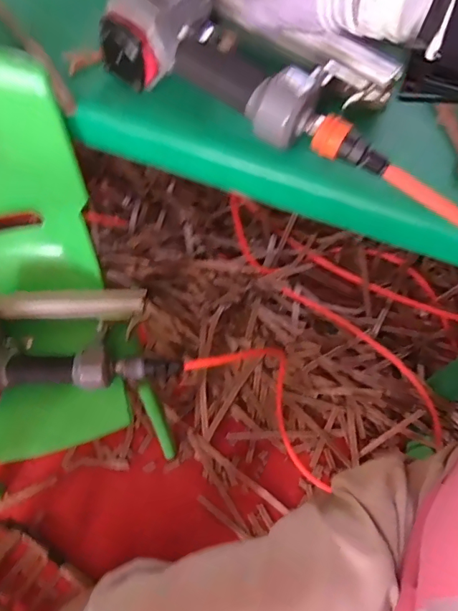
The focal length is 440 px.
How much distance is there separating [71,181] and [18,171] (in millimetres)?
56

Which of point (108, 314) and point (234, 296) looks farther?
point (234, 296)

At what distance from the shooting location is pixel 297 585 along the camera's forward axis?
30.9 cm

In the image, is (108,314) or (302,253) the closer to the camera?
(108,314)

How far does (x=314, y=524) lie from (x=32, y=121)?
0.459m

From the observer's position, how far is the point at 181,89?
1.479ft

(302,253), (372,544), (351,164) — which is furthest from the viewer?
(302,253)

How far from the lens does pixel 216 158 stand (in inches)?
18.14

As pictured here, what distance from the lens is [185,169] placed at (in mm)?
482

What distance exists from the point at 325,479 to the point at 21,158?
663 mm

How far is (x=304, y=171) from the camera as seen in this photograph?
44.1 centimetres

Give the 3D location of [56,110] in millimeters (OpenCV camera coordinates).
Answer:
(-165, -175, 453)

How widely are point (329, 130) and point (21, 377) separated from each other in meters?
0.415

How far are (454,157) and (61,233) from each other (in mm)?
440

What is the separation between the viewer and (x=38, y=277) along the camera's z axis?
596 millimetres

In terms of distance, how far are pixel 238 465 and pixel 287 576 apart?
1.484 ft

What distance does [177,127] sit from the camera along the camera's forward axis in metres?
0.464

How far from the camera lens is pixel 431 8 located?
0.334 m

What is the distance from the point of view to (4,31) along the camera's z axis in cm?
50.4

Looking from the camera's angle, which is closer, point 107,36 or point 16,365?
point 107,36

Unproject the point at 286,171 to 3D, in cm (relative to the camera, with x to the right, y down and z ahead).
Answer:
(5.0, -11.4, 44.7)

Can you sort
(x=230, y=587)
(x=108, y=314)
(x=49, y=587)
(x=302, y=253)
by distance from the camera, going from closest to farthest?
1. (x=230, y=587)
2. (x=108, y=314)
3. (x=49, y=587)
4. (x=302, y=253)

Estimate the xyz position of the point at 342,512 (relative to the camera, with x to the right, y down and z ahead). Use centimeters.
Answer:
(10.6, 19.7, 38.9)
